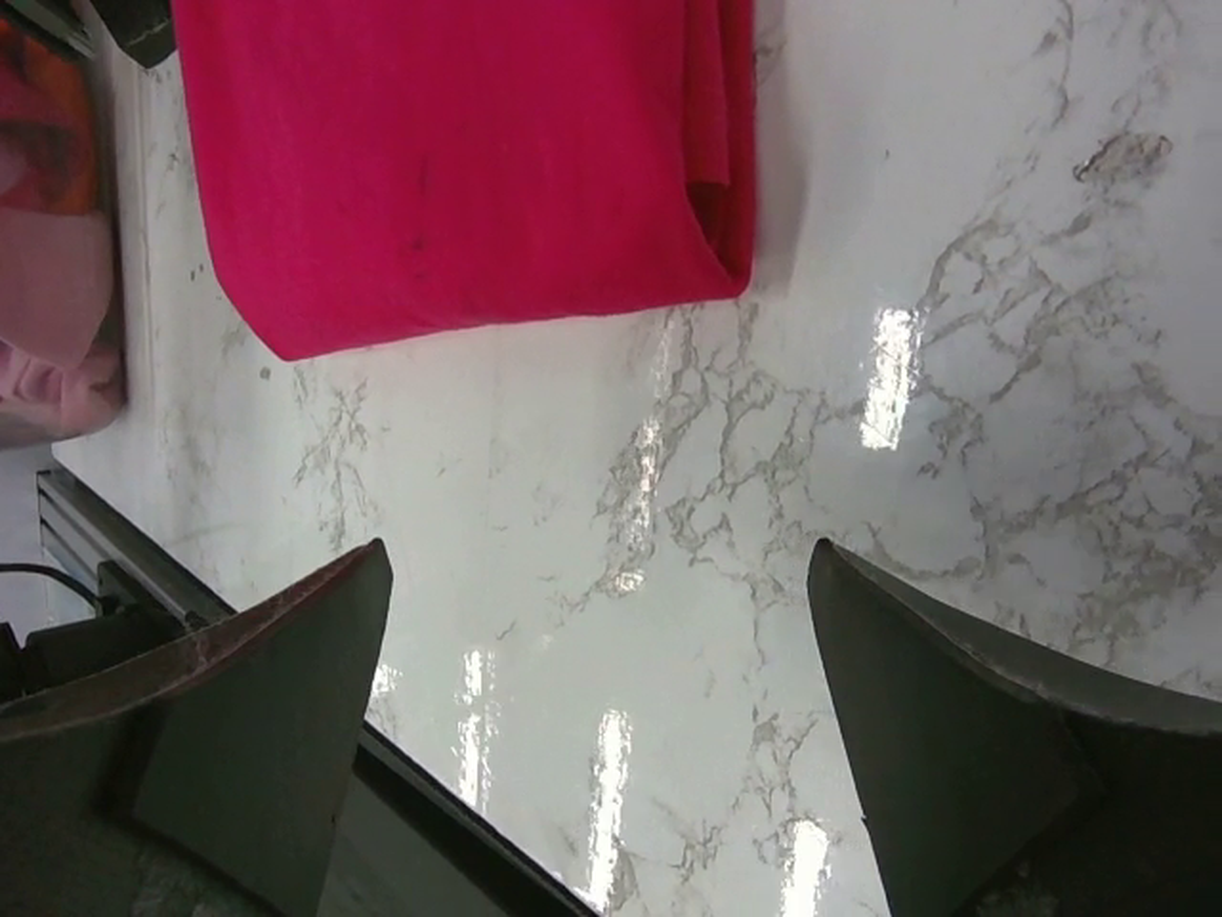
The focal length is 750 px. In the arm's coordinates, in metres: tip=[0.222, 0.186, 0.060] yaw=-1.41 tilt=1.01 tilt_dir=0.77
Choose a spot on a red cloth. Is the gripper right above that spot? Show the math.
Red cloth: at (422, 167)
Going straight down, the gripper lands at: (738, 527)
Error right in the image ≈ -0.079 m
Error up in the image ≈ 0.096 m
Image right, in the arm's axes = (cos(yaw), sin(yaw)) = (cos(-1.41), sin(-1.41)) = (0.160, -0.987)
Image up, in the arm's axes = (-sin(yaw), cos(yaw)) = (0.987, 0.160)
Move = error right × image right + error up × image up = -0.079 × (0.160, -0.987) + 0.096 × (0.987, 0.160) = (0.082, 0.093) m
Target = tip + move = (0.222, 0.186) + (0.082, 0.093) = (0.304, 0.279) m
Distance to move = √(0.082² + 0.093²) = 0.124 m
Lined up (within 0.02 m)? 0.124 ≥ 0.02, so no
